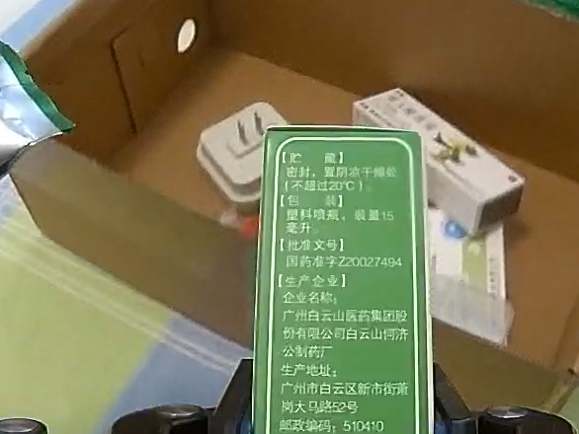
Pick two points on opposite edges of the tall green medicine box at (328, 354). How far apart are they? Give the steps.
True span ~ 2.6 cm
Opposite edges: (253, 354), (432, 356)
Span in the image = sqrt((432 - 253)**2 + (356 - 354)**2) = 179 px
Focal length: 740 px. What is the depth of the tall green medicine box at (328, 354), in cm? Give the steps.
Distance from the camera = focal length * true span / span in the image = 740 * 2.6 / 179 = 10.7 cm
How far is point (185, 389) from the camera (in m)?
0.384
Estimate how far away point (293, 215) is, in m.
0.116
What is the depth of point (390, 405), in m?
0.104
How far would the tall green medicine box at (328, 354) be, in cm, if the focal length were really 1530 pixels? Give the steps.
Distance from the camera = focal length * true span / span in the image = 1530 * 2.6 / 179 = 22.2 cm
